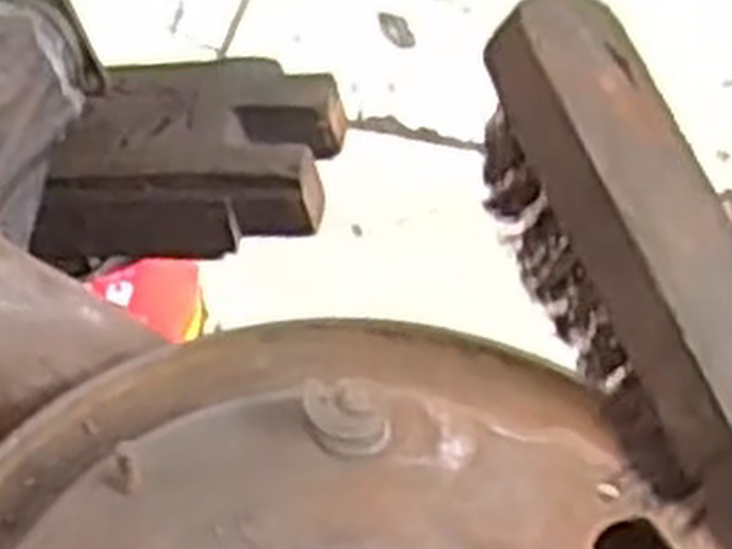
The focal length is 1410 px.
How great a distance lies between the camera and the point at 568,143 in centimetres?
31.8

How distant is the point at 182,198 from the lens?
749 millimetres

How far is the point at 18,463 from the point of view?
19.13 inches

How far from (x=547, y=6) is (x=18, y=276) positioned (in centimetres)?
27.0

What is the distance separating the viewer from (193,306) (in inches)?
36.16

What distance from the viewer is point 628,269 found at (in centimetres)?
30.8

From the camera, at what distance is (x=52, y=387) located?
511 mm

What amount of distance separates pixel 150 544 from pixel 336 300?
47.6 centimetres

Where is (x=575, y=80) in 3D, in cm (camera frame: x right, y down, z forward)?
(4.7, -4.4, 32.2)

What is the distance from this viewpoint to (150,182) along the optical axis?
29.53 inches

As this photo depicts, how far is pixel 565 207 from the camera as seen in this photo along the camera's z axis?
32.2 centimetres

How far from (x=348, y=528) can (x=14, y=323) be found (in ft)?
0.48

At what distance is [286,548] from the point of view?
46.8 centimetres

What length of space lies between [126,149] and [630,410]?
1.607ft

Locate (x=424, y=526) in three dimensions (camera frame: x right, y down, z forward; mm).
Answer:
(19, 84, 473)

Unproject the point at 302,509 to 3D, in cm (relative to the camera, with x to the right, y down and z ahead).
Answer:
(-2.2, 7.9, 47.6)
